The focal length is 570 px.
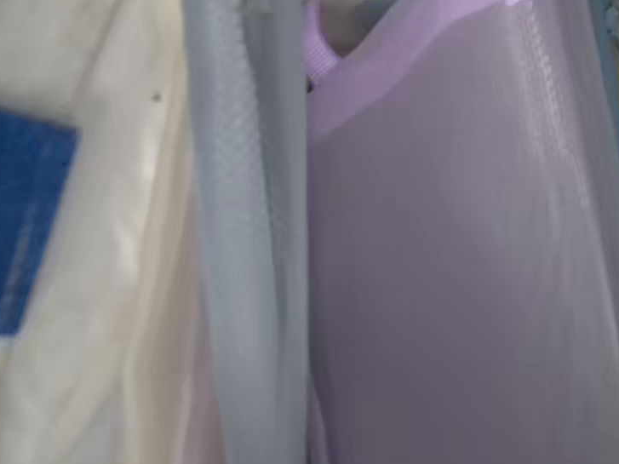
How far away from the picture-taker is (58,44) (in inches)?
3.73

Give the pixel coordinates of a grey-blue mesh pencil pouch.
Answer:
[245, 162]

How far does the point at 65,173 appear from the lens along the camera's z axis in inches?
3.90

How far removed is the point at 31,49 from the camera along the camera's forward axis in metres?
0.090

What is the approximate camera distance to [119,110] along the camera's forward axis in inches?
4.35

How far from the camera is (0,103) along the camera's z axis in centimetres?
8.7
